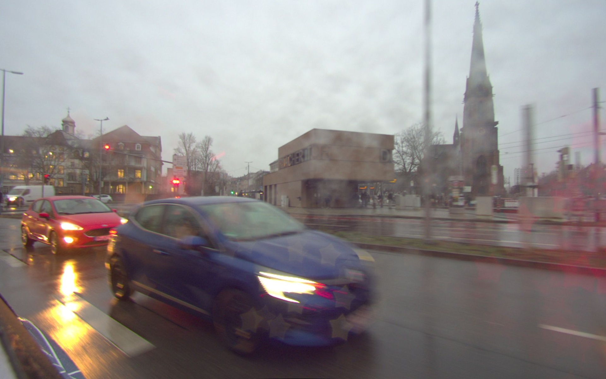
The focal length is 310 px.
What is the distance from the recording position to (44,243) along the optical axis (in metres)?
8.24

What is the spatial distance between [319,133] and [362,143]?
4.78 meters

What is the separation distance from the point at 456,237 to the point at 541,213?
954cm

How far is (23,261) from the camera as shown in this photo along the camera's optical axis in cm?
731

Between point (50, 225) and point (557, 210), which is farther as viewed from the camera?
point (557, 210)

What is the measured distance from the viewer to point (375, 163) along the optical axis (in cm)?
3201

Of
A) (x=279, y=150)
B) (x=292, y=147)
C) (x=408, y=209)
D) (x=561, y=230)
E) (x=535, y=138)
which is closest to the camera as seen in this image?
(x=535, y=138)

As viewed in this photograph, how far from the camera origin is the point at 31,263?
8777 millimetres

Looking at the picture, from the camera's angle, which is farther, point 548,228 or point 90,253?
point 548,228

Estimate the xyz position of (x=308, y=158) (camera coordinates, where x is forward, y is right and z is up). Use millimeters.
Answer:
(31198, 993, 2885)

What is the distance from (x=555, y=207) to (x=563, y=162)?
5.93 metres

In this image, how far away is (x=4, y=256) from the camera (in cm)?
781

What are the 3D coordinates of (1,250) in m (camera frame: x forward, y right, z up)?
(8.68, -8.19, -1.67)

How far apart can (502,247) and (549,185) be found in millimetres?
1990

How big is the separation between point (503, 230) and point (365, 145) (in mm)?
19982

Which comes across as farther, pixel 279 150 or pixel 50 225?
pixel 279 150

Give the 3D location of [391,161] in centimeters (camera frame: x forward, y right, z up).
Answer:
(3269, 970, 267)

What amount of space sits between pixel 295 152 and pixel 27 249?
27614mm

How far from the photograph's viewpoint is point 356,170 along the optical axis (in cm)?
3131

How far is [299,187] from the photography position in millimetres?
33904

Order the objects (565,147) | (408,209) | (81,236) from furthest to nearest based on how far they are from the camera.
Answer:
(408,209) > (565,147) > (81,236)

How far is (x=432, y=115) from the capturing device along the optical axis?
8.53m

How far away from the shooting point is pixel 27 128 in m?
78.4
